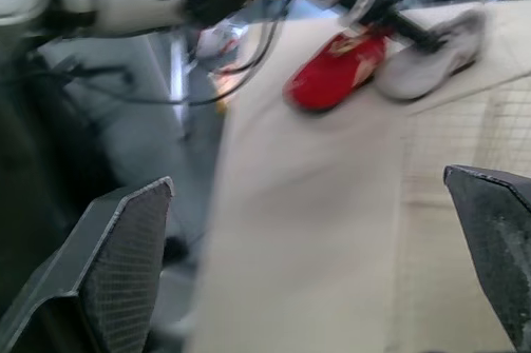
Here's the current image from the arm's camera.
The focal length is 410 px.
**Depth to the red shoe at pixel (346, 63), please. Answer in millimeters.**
509

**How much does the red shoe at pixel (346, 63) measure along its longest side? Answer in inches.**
5.3

